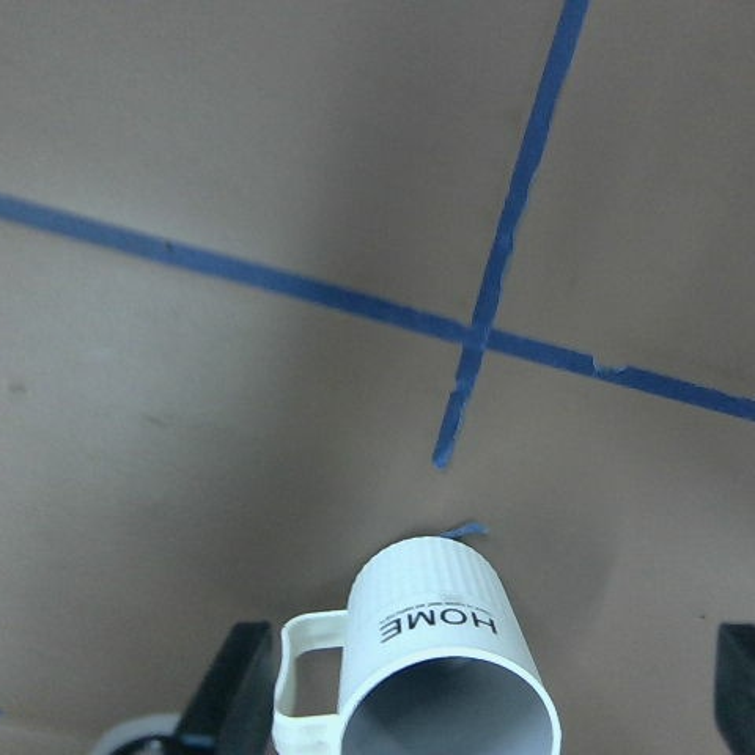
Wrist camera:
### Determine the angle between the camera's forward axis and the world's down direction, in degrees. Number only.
13

